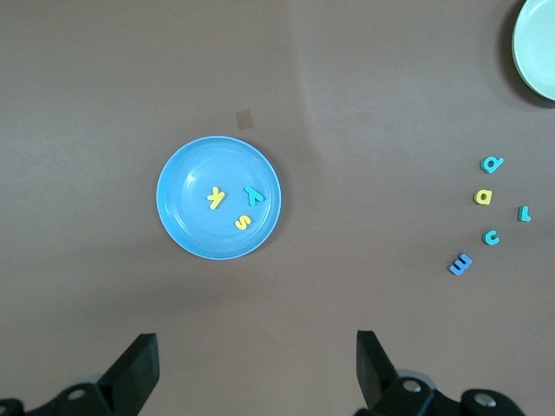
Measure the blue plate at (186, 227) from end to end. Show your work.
True size ≈ 19.7 cm
Opposite edges: (156, 198), (281, 198)
Size in pixels = 281 − 156 = 125 px
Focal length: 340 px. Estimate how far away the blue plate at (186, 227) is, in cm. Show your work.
Distance from the camera = focal length × true size ÷ size in pixels = 340 × 19.7 ÷ 125 = 53.6 cm
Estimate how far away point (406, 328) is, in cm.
59.2
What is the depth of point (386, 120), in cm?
54.7
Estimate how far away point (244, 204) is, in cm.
55.4
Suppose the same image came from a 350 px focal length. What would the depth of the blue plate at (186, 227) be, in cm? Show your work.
Distance from the camera = focal length × true size ÷ size in pixels = 350 × 19.7 ÷ 125 = 55.2 cm
